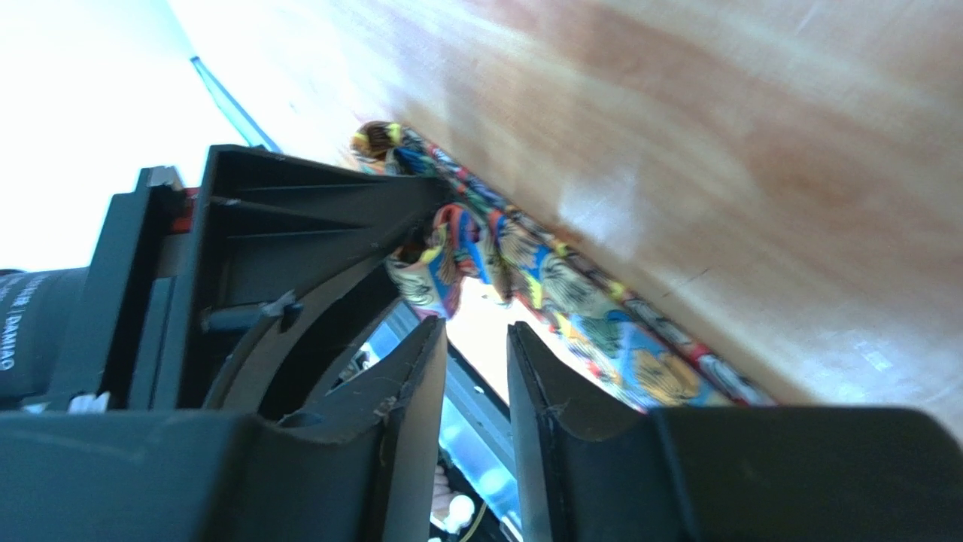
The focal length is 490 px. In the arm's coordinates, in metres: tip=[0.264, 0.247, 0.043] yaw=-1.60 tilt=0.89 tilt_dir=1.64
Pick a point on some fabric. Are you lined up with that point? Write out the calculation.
Fabric: at (653, 366)
Spot straight below the gripper: (531, 283)
Gap right in the picture ≈ 0.045 m
Gap up in the picture ≈ 0.014 m (measured in the arm's xy plane; from this camera angle, the point appears below the landing spot)
Picture right, in the arm's axes = (cos(yaw), sin(yaw)) = (cos(-1.60), sin(-1.60)) = (-0.029, -1.000)
Picture up, in the arm's axes = (-sin(yaw), cos(yaw)) = (1.000, -0.029)
Move = gap right × picture right + gap up × picture up = 0.045 × (-0.029, -1.000) + 0.014 × (1.000, -0.029) = (0.013, -0.045) m
Target = tip + move = (0.264, 0.247) + (0.013, -0.045) = (0.277, 0.202) m
Length of the move = √(0.013² + (-0.045)²) = 0.047 m
Lined up (within 0.02 m)? 0.047 ≥ 0.02, so no
